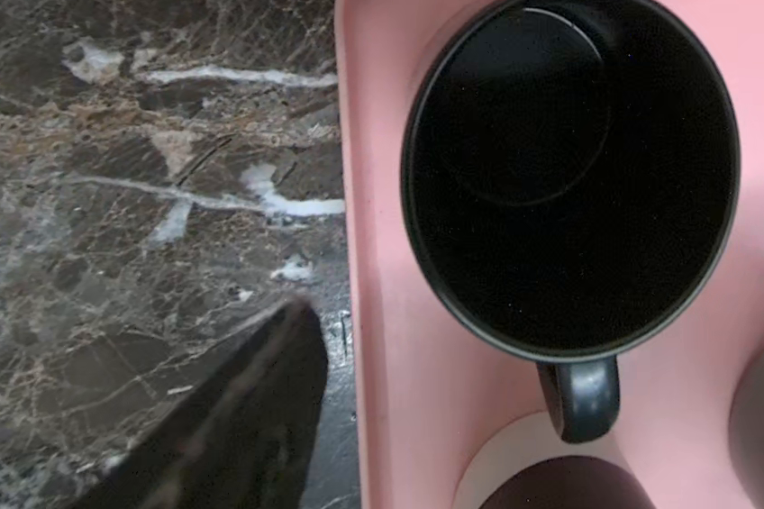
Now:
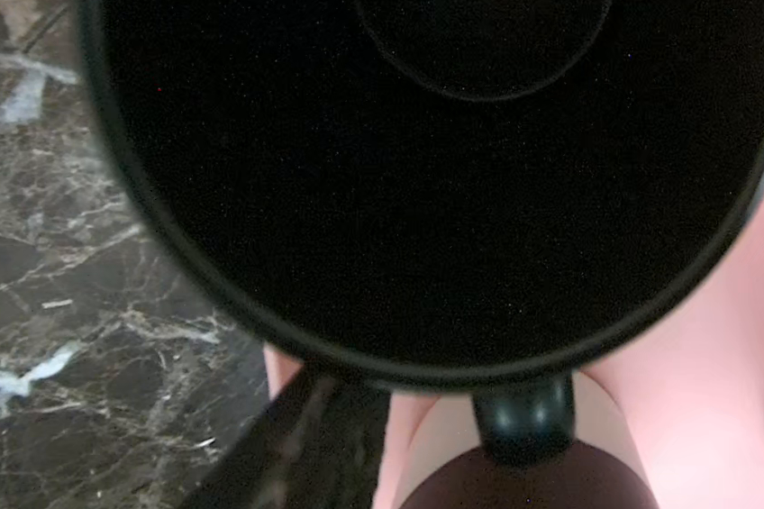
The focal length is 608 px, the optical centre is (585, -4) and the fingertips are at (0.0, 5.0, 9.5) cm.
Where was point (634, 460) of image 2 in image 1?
[634, 476]
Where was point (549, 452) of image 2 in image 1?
[601, 429]
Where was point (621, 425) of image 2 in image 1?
[619, 453]
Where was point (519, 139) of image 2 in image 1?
[547, 229]
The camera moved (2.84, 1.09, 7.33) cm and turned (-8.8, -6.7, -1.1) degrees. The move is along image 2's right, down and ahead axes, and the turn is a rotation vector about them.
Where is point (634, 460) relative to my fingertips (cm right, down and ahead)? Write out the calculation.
Same point in image 1: (634, 476)
Lens distortion: small
With the camera's turn undone = (634, 476) rotated by (8.8, 6.7, 1.1) degrees = (690, 347)
Disparity in y = 347 − 460 = -113 px
Pixels from centre = 347 − (-4) = 351 px
Depth = (focal length × move down − pixels from centre × move ahead) / disparity = (608 × 1.09 − 351 × 7.33) / (-113) = (662.72 − 2572.83) / (-113) = -1910.11 / (-113) = 16.9 cm
Right of the camera ≈ 1.4 cm
Down from the camera ≈ 12.1 cm
From the fingertips = (right, down, depth) − fingertips = (1.4, 12.1, 16.9) − (0.0, 5.0, 9.5) = (1.4, 7.1, 7.4) cm
Between the fingers? no
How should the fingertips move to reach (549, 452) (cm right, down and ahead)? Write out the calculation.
Same point in image 1: (601, 429)
Lens distortion: small, but non-square pixels can throw off triangulation
Estimated depth ≈ 9.6 cm
Right of the camera ≈ -0.6 cm
Down from the camera ≈ 6.8 cm
From the fingertips = (right, down, depth) − fingertips = (-0.6, 6.8, 9.6) − (0.0, 5.0, 9.5) = (-0.6, 1.8, 0.1) cm
Between the fingers? maybe
